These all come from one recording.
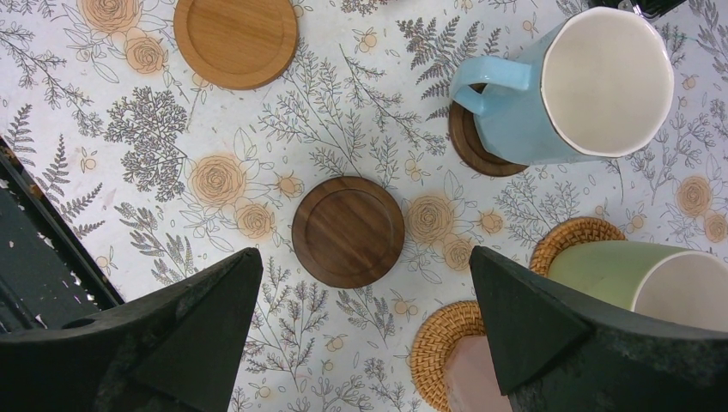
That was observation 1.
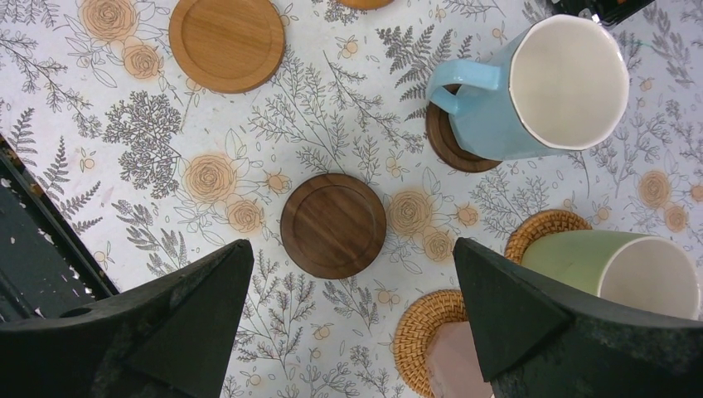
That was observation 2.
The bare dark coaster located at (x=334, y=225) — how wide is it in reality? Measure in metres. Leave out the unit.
0.089
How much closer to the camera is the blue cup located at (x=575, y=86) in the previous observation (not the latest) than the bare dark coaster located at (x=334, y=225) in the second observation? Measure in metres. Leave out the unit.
0.052
